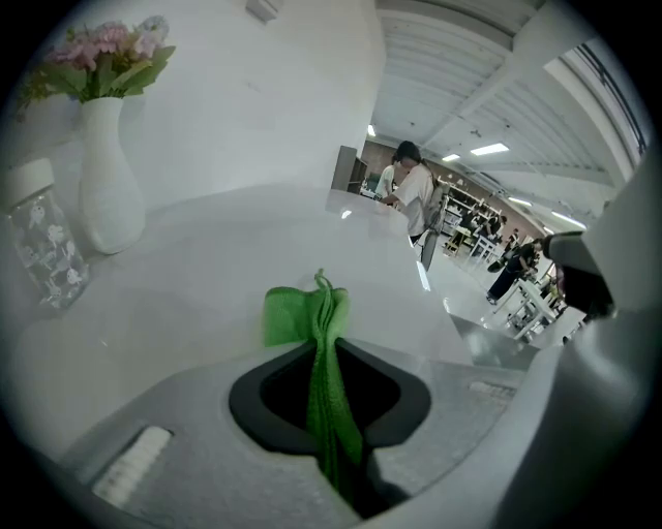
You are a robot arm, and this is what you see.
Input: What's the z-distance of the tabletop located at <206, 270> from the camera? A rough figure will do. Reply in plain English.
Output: 15 cm.
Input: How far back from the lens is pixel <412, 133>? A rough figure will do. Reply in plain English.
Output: That's 339 cm.
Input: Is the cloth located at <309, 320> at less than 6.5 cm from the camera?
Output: No.
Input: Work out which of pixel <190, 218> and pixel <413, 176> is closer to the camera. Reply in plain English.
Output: Pixel <190, 218> sits closer.
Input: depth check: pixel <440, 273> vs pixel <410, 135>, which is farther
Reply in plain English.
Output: Pixel <410, 135> is further.
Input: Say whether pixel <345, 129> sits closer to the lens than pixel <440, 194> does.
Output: Yes.
